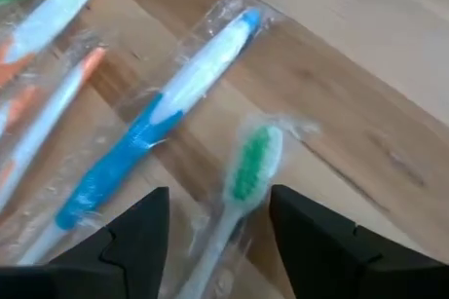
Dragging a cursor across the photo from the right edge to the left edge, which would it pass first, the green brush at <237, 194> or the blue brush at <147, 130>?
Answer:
the green brush
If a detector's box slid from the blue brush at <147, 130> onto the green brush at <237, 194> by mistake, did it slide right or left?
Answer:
right
